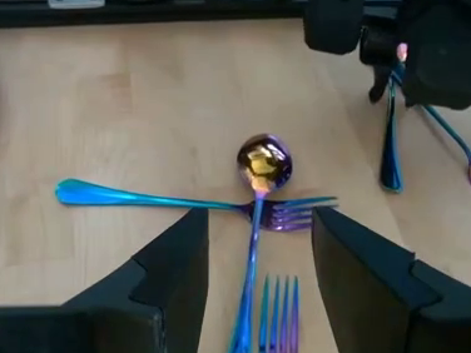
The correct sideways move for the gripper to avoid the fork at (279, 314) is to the left.
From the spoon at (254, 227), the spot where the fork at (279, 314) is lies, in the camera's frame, 0.6 inches right, 2.0 inches down and 1.1 inches back.
